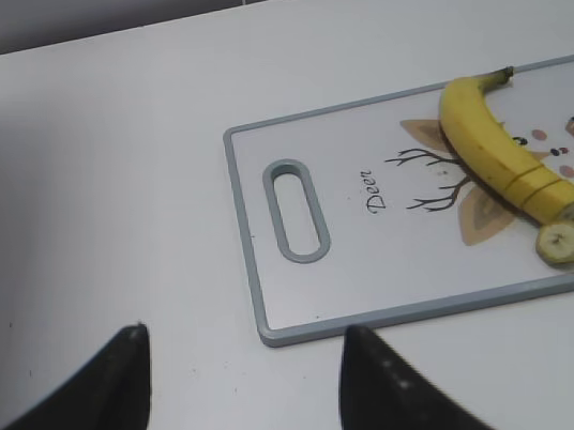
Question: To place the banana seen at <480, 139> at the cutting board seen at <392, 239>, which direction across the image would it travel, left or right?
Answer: left

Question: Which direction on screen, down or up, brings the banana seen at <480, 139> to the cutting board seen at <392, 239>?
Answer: down

